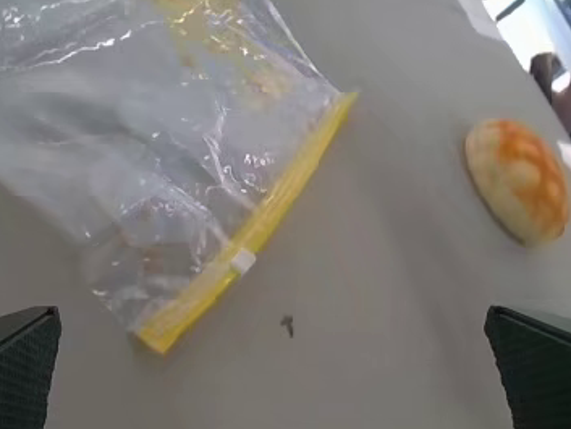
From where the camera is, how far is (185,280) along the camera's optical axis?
21.0cm

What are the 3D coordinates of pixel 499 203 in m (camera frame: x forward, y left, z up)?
(0.443, -0.140, 0.006)

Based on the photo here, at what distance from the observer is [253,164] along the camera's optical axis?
272 mm

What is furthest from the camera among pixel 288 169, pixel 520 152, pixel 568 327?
pixel 520 152

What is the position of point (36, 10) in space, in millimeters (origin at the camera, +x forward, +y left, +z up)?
(228, 89, 73)

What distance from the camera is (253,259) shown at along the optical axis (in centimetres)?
23.5

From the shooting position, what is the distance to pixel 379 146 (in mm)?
371

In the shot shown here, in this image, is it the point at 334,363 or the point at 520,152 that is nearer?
the point at 334,363

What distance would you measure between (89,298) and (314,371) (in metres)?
0.092

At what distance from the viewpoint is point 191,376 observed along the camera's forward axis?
0.624ft

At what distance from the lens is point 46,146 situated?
19.8cm

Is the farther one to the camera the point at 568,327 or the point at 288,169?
the point at 288,169

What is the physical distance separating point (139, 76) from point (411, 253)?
162mm

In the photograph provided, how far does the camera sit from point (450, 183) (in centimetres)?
41.9

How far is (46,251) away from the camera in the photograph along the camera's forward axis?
6.99 inches

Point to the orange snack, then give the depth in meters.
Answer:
(518, 177), 0.441 meters

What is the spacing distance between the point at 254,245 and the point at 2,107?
0.100 meters

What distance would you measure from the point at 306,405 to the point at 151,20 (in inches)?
6.68
